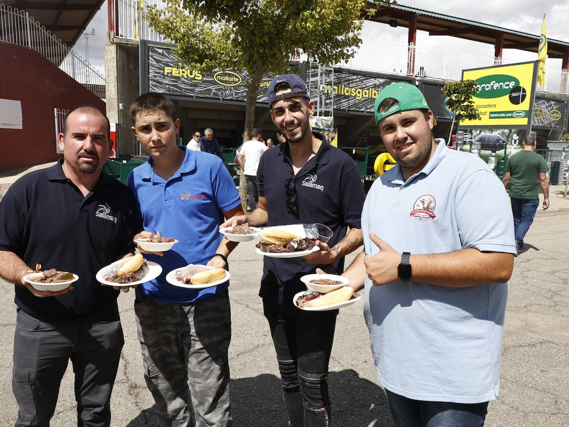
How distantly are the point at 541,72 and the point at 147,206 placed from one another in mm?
28665

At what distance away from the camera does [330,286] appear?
6.87 ft

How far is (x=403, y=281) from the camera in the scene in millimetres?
1796

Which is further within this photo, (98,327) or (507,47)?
(507,47)

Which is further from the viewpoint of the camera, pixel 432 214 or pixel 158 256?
pixel 158 256

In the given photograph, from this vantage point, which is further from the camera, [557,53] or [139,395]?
[557,53]

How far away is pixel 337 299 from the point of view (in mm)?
2013

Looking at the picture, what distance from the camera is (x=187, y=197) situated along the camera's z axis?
8.33ft

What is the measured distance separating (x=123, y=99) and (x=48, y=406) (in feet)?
58.3

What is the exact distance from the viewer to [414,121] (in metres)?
1.83

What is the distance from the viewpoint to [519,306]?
5465mm

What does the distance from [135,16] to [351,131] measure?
42.4ft

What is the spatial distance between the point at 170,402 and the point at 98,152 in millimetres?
1568

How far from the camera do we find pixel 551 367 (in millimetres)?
3898

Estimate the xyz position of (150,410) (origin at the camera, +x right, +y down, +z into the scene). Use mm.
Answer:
(-1007, 1477, 3158)

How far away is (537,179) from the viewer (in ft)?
26.8

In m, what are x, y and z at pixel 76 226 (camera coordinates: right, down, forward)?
(-1.12, 0.07, 2.27)

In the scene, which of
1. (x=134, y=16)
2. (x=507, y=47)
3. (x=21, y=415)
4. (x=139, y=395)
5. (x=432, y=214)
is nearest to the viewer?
(x=432, y=214)

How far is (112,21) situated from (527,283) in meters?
17.3

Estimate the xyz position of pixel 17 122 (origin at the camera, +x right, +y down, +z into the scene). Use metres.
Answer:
(-10.24, -3.49, 16.08)

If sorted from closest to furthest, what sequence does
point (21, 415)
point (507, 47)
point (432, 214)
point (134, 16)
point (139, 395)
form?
point (432, 214), point (21, 415), point (139, 395), point (134, 16), point (507, 47)

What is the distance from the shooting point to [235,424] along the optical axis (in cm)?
306

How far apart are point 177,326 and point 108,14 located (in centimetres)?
1789
